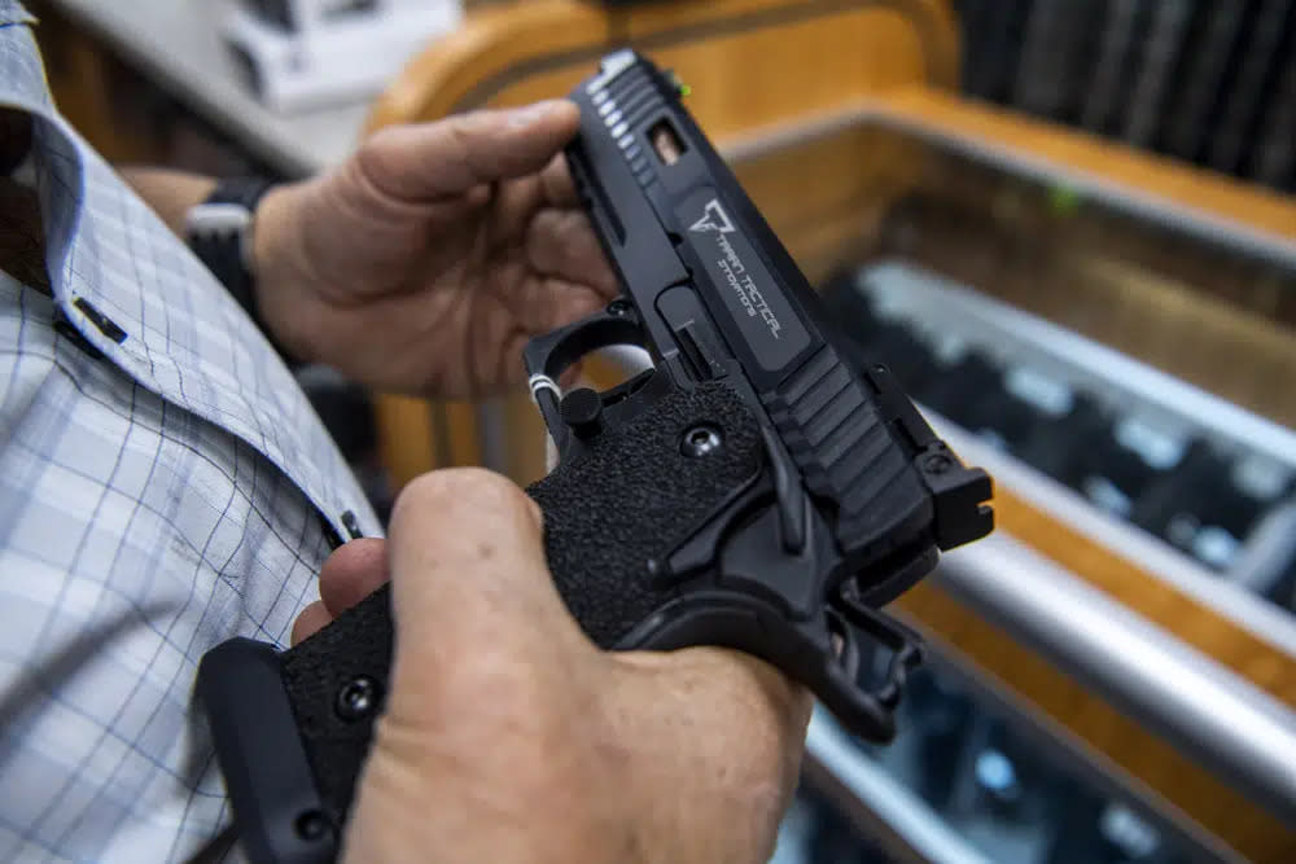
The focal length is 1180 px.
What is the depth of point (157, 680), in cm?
23.5
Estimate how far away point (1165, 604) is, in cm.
35.6
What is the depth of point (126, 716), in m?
0.230
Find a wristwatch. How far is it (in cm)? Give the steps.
Pixel: (232, 242)
Opposite edges: (218, 181), (289, 365)
Span in pixels = √((289 - 218)² + (365 - 181)²) = 197 px
Physical span ≈ 6.4 cm
Depth = focal length · physical span / span in pixels = 1180 · 6.4 / 197 = 38.3 cm
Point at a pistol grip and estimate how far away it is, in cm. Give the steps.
Pixel: (578, 548)
Opposite edges: (240, 816), (753, 420)
Span in pixels = √((753 - 240)² + (816 - 420)²) = 648 px
Physical span ≈ 13.2 cm
Depth = focal length · physical span / span in pixels = 1180 · 13.2 / 648 = 24.0 cm
